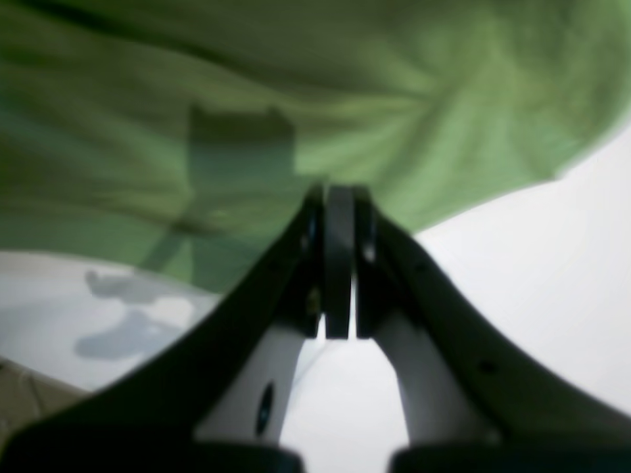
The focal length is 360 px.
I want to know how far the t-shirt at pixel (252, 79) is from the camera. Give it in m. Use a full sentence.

From the lens, the t-shirt at pixel (252, 79) is about 0.154 m away.

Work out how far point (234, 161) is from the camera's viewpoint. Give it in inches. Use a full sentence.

The depth of point (234, 161) is 6.6 in.

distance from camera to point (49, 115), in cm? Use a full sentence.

Seen from the camera, point (49, 115) lies at a depth of 16.0 cm.

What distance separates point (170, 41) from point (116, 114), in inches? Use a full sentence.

The estimated distance from point (116, 114) to point (170, 41) is 1.5 in.

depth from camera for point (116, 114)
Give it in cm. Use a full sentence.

The distance between the lens and point (116, 114) is 16.0 cm.

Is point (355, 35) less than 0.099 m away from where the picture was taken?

No.

